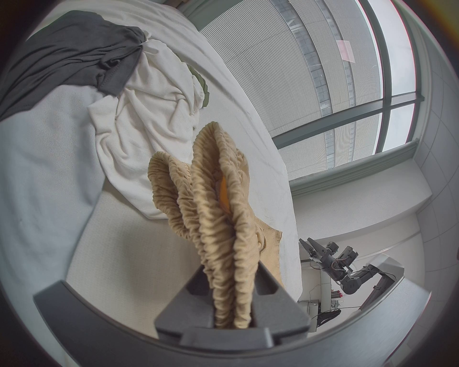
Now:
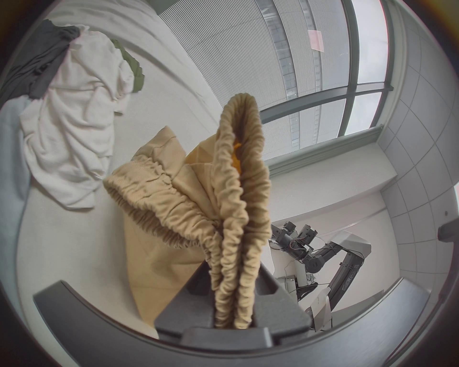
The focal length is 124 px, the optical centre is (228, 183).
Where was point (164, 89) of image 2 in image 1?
[222, 107]
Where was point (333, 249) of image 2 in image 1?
[370, 271]
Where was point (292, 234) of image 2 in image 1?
[334, 255]
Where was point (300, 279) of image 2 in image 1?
[324, 304]
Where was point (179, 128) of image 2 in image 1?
[237, 145]
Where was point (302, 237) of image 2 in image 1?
[343, 258]
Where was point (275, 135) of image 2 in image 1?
[313, 151]
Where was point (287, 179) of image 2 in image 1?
[323, 197]
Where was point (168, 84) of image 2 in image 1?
[224, 102]
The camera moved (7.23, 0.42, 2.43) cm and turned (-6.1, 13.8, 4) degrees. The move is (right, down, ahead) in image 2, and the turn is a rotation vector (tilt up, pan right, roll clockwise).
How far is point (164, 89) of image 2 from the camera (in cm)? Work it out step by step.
Same point in image 1: (222, 107)
Lens distortion: too large to triangulate
Depth ≈ 29.2 cm
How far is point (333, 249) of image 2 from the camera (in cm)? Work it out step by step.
Same point in image 1: (370, 271)
Lens distortion: too large to triangulate
Depth ≈ 29.8 cm
